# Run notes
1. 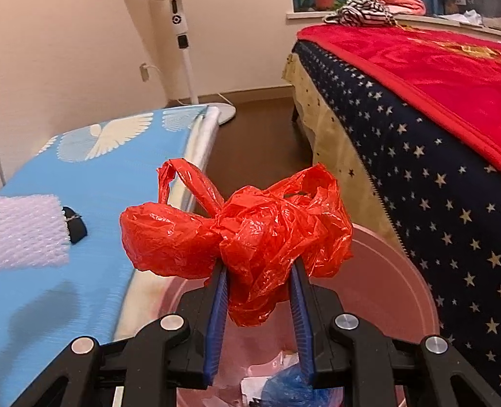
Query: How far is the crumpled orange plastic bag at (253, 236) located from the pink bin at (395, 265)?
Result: Approx. 21.9cm
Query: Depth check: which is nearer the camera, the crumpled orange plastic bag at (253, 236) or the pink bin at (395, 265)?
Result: The crumpled orange plastic bag
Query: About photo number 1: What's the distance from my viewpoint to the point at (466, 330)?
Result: Approx. 15.9cm
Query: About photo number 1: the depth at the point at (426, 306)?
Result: Approx. 21.8cm
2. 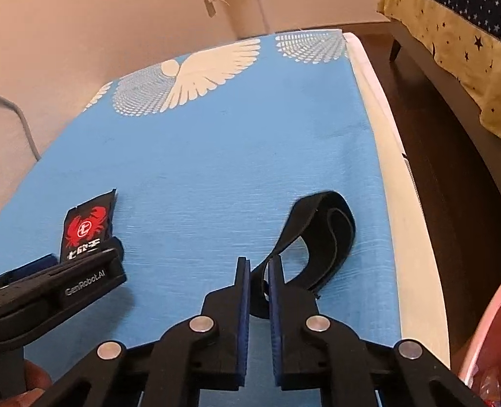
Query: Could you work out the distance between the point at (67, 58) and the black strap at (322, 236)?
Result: Approx. 54.6cm
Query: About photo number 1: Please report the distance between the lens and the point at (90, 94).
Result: Approx. 88.7cm
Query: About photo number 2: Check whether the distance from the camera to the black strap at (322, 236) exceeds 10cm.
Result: Yes
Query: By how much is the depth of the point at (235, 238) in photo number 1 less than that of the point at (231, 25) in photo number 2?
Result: 120.7cm
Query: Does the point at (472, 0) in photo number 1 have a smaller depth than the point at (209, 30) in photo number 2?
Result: No
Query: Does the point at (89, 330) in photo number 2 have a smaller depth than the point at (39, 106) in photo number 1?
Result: Yes
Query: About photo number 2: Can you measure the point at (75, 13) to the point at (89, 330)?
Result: Approx. 57.0cm
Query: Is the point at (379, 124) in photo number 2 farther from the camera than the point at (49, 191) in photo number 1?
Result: No
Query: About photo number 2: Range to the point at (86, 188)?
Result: Approx. 28.8cm
